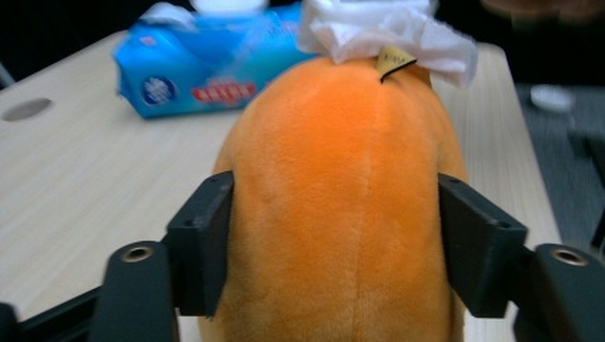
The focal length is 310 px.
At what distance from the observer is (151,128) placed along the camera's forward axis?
306 mm

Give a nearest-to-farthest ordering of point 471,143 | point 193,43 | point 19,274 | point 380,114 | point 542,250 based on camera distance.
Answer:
point 542,250
point 380,114
point 19,274
point 471,143
point 193,43

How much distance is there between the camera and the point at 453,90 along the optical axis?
31.3 centimetres

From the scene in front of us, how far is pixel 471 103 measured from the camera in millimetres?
295

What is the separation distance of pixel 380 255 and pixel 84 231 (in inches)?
8.89

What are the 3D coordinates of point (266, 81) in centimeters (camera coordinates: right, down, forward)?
(-3.5, -8.5, 29.4)

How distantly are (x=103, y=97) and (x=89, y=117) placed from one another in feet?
0.142

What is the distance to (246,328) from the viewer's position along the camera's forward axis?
7.6cm

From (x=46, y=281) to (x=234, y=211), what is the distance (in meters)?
0.186

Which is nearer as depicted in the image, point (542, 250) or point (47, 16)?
point (542, 250)

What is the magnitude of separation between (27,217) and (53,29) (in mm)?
1328

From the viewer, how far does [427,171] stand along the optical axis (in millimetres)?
86

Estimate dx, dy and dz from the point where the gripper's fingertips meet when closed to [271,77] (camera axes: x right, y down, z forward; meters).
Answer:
(-0.039, -0.096, 0.178)

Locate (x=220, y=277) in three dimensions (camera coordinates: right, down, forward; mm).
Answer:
(-21, 27, 78)

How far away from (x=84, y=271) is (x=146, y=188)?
7.2 centimetres

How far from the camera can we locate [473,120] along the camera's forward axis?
0.275 meters

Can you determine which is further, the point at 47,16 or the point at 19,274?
the point at 47,16

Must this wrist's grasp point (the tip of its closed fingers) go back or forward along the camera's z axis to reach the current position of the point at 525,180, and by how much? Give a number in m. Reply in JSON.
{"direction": "forward", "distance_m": 0.106}

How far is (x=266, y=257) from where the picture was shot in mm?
76

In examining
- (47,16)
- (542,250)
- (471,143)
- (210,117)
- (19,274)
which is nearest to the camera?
(542,250)

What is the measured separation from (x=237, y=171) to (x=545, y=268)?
7.5 centimetres

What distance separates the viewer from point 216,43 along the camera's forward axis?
27.7 centimetres

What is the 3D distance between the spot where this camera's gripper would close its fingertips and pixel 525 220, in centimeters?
15.8

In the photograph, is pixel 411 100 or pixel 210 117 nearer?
pixel 411 100

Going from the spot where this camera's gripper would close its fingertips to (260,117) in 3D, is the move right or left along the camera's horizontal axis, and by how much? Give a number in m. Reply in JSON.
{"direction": "left", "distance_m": 0.022}

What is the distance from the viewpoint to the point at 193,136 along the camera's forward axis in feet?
0.954

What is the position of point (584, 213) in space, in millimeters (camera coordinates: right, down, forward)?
(874, 130, 953)
